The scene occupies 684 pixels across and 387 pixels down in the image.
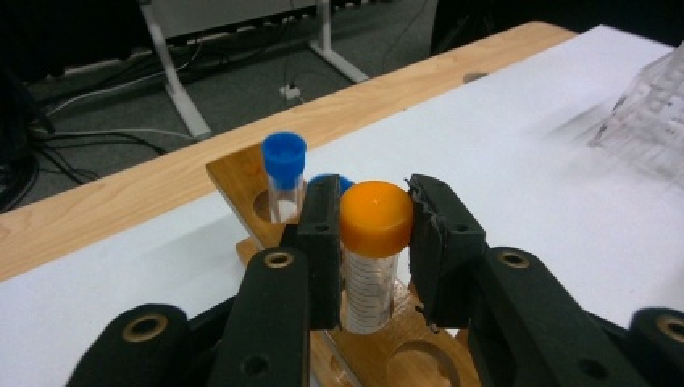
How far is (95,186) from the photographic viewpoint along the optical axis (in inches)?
12.41

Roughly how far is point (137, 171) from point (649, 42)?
664 millimetres

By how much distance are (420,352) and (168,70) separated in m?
1.604

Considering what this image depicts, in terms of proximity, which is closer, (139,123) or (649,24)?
(649,24)

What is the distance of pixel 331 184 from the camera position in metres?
0.100

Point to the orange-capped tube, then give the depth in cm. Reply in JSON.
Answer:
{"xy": [373, 265], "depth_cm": 9.5}

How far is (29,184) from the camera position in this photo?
3.843 ft

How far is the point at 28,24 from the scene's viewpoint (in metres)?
1.504

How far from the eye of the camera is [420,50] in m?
1.869

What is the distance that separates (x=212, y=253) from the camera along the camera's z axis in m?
0.242

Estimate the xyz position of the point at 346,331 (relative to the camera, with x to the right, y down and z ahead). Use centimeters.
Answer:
(0.1, 4.2, 10.7)

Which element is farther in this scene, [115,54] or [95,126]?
[115,54]

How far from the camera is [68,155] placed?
4.224ft

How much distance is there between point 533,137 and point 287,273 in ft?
1.111

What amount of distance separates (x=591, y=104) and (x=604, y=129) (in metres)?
0.086

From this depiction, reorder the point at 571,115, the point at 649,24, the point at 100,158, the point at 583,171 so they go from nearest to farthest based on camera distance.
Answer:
the point at 583,171 < the point at 571,115 < the point at 649,24 < the point at 100,158

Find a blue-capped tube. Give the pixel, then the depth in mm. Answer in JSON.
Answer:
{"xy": [284, 174], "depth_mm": 130}

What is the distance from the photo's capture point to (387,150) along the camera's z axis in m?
0.320

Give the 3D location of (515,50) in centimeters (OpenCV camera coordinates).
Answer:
(25.3, -21.0, 50.8)
